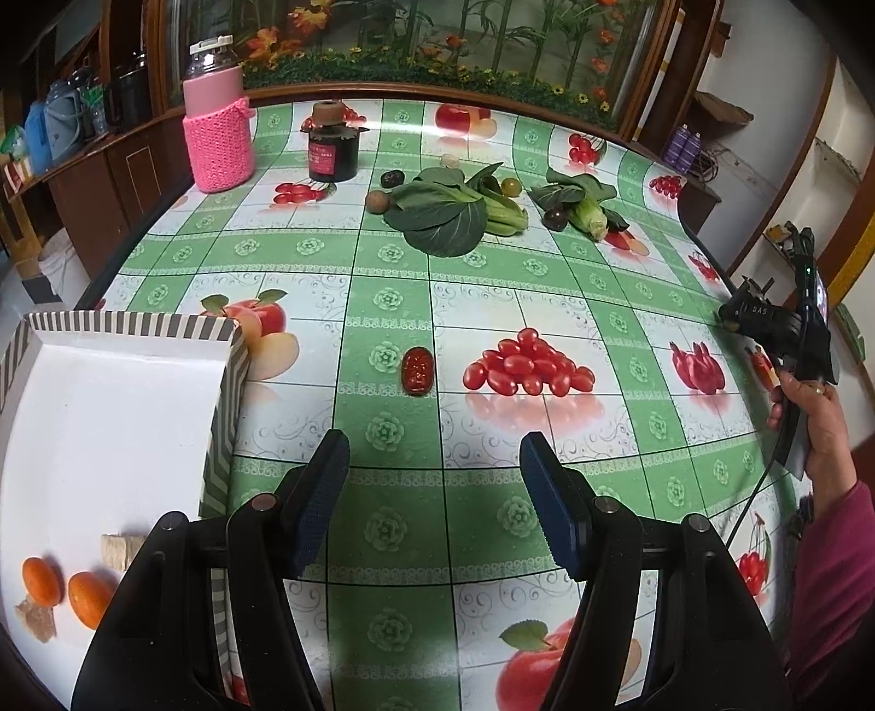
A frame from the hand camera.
[request] Measure longest side of the red date.
[1] 2.8 cm
[2] 1.7 cm
[reply] 1
[request] Is it the pink-sleeved bottle or the red date that's farther from the camera?
[1] the pink-sleeved bottle
[2] the red date
[reply] 1
[request] What gripper opening do I need for the red date?
[1] 3.2 cm
[2] 9.2 cm
[3] 5.4 cm
[4] 1.9 cm
[reply] 4
[request] How far is the dark jar from where the picture was taken?
[1] 29.2 cm
[2] 46.2 cm
[reply] 1
